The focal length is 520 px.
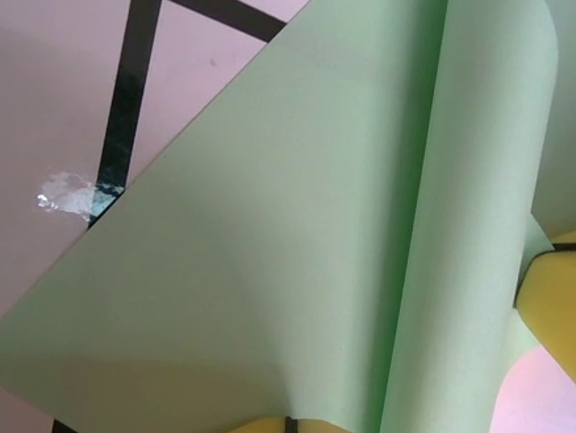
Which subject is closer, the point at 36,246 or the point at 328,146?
the point at 36,246

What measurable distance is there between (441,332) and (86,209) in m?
0.06

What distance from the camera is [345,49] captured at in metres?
0.09

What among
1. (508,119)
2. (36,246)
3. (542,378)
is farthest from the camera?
(542,378)

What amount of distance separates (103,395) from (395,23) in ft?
0.25

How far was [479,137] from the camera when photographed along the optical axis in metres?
0.09

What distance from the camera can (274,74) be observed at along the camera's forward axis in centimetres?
8.2

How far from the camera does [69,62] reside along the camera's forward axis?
6.5cm

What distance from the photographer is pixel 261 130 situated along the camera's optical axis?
82 mm

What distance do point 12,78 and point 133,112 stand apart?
0.048 feet

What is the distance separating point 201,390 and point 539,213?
0.315 ft

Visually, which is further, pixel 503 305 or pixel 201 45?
pixel 503 305

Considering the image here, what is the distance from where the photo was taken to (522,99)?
88mm

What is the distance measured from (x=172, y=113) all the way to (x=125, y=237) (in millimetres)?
18

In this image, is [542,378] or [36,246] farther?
[542,378]

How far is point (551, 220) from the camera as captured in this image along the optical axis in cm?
13.4

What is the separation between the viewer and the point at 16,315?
0.214ft

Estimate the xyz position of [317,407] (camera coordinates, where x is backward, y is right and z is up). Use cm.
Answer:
(-9.6, 0.6, -3.6)

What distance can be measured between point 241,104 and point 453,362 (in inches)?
2.31

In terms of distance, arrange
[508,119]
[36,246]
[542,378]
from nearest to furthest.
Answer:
[36,246] < [508,119] < [542,378]

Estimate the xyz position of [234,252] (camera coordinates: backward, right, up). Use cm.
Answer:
(-8.2, -0.8, -0.6)

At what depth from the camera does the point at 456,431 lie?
0.320ft

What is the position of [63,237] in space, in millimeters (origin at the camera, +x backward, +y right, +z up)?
(-67, -29, -3)
